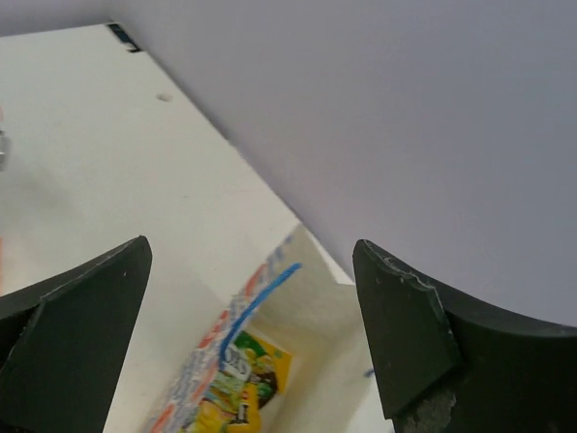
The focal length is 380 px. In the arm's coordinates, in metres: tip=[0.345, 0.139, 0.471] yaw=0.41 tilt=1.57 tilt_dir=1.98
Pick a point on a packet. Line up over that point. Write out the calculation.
Packet: at (258, 367)
Spot straight below the gripper: (136, 427)
Offset right in the picture ~ 0.150 m
Offset up in the picture ~ 0.080 m
Picture right, in the arm's axes = (cos(yaw), sin(yaw)) = (cos(0.41), sin(0.41)) = (0.917, 0.399)
Picture up, in the arm's axes = (-sin(yaw), cos(yaw)) = (-0.399, 0.917)
Move = offset right * picture right + offset up * picture up = 0.150 * (0.917, 0.399) + 0.080 * (-0.399, 0.917) = (0.106, 0.133) m
New position = tip + move = (0.345, 0.139) + (0.106, 0.133) = (0.451, 0.272) m
Length of the move = sqrt(0.106**2 + 0.133**2) = 0.170 m
Already lined up (within 0.02 m)? 0.170 >= 0.02, so no
